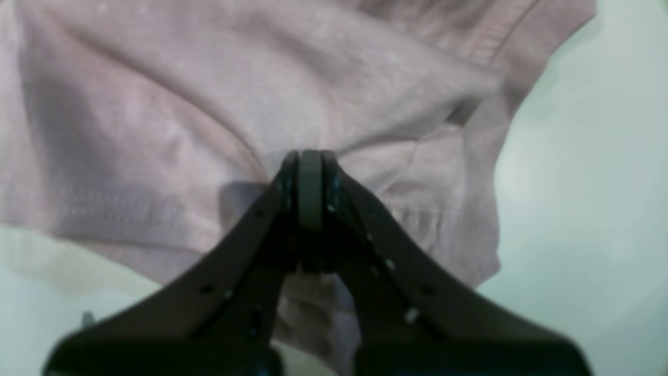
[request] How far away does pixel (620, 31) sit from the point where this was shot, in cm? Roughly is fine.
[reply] 13 centimeters
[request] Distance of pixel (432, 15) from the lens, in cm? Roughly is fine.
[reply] 12 centimeters
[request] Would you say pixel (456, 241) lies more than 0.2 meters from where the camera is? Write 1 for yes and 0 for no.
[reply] 0
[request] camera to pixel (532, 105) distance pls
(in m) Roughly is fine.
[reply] 0.13 meters
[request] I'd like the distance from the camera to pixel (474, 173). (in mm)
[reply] 123 millimeters
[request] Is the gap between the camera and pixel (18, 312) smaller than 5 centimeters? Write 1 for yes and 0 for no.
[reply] 0
